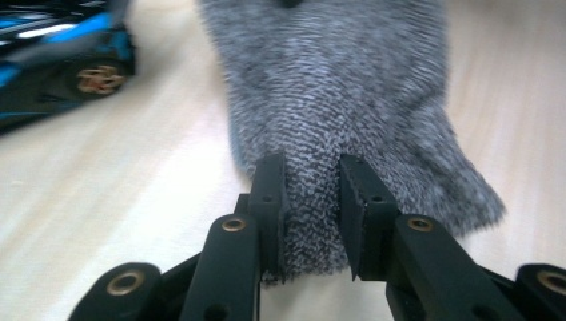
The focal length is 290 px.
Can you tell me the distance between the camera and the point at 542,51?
0.20 m

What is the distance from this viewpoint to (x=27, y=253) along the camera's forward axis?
109mm

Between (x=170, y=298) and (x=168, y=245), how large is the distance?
0.196ft

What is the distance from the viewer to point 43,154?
12.4 centimetres

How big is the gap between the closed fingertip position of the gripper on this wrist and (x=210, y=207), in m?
0.04

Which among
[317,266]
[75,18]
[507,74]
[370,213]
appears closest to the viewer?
[370,213]

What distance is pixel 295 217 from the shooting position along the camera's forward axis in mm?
90

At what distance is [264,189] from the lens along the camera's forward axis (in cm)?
7.5

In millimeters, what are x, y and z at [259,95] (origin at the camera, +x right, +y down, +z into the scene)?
(-9, -26, 116)

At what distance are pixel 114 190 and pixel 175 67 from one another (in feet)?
0.23

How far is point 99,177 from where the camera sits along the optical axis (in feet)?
0.40

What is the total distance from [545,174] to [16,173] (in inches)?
9.94

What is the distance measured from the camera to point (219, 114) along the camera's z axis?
0.14m

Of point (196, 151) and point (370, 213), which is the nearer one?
point (370, 213)

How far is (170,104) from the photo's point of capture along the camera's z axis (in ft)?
0.46

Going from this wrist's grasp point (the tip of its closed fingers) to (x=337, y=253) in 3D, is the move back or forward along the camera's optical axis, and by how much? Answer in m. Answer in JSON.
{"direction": "back", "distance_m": 0.022}

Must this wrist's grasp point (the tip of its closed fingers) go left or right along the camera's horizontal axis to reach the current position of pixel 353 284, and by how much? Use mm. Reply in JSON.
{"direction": "right", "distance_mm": 19}

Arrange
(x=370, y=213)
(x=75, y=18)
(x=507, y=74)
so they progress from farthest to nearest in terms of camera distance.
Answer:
1. (x=507, y=74)
2. (x=75, y=18)
3. (x=370, y=213)

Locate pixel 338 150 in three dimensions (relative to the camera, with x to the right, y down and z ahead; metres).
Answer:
(0.018, -0.003, 0.096)

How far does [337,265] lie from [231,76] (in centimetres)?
8.4

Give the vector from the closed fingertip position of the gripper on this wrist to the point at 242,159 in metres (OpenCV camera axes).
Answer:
(-0.027, -0.008, 0.009)

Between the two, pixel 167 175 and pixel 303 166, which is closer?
pixel 303 166

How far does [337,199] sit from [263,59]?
64 mm

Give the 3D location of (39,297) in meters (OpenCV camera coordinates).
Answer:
(-0.088, 0.049, 0.104)

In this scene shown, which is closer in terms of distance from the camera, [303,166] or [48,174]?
[303,166]

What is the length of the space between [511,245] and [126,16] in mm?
199

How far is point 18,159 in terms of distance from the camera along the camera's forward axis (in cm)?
12.2
